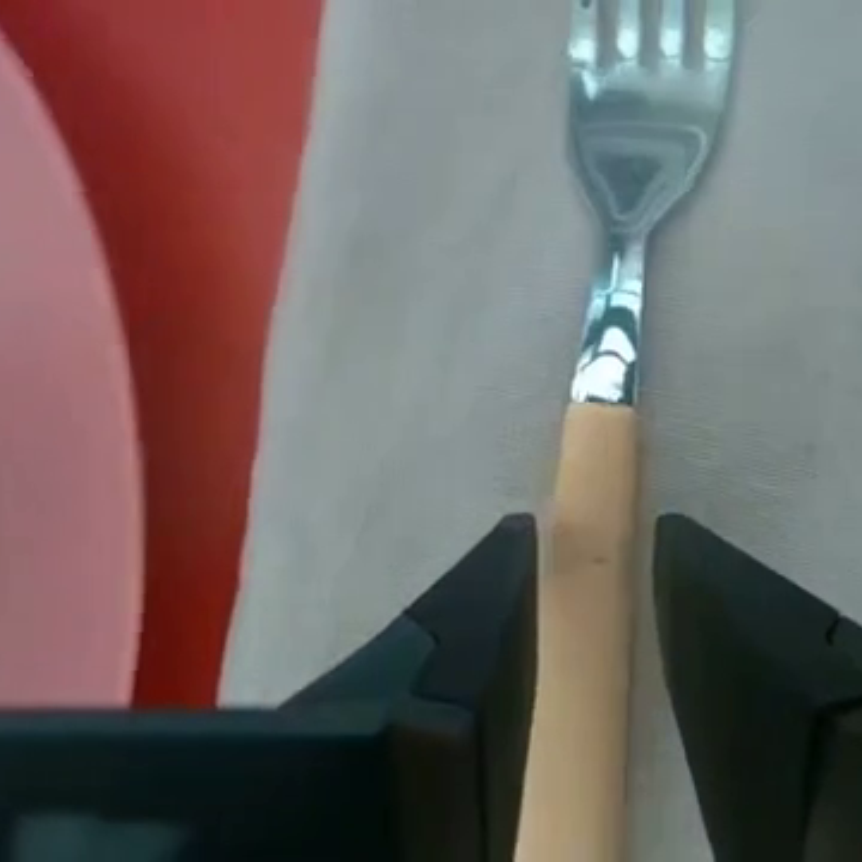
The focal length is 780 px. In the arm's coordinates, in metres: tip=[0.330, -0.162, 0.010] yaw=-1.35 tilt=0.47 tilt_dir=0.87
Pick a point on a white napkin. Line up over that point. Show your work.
White napkin: at (413, 312)
Spot straight below the gripper: (604, 560)
Gap right in the picture ≈ -0.029 m
Gap up in the picture ≈ 0.035 m
Picture right, in the arm's axes = (cos(yaw), sin(yaw)) = (cos(-1.35), sin(-1.35)) = (0.219, -0.976)
Picture up, in the arm's axes = (-sin(yaw), cos(yaw)) = (0.976, 0.219)
Move = gap right × picture right + gap up × picture up = -0.029 × (0.219, -0.976) + 0.035 × (0.976, 0.219) = (0.028, 0.036) m
New position = tip + move = (0.330, -0.162) + (0.028, 0.036) = (0.358, -0.126) m
Length of the move = √(0.028² + 0.036²) = 0.046 m
Lined up before moving (within 0.02 m)? 0.046 ≥ 0.02, so no
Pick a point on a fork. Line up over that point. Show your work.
Fork: at (609, 312)
Spot straight below the gripper: (604, 560)
Gap right in the picture ≈ 0.001 m
Gap up in the picture ≈ 0.034 m
Picture right, in the arm's axes = (cos(yaw), sin(yaw)) = (cos(-1.35), sin(-1.35)) = (0.219, -0.976)
Picture up, in the arm's axes = (-sin(yaw), cos(yaw)) = (0.976, 0.219)
Move = gap right × picture right + gap up × picture up = 0.001 × (0.219, -0.976) + 0.034 × (0.976, 0.219) = (0.033, 0.006) m
New position = tip + move = (0.330, -0.162) + (0.033, 0.006) = (0.363, -0.156) m
Length of the move = √(0.033² + 0.006²) = 0.034 m
Lined up before moving (within 0.02 m)? 0.034 ≥ 0.02, so no
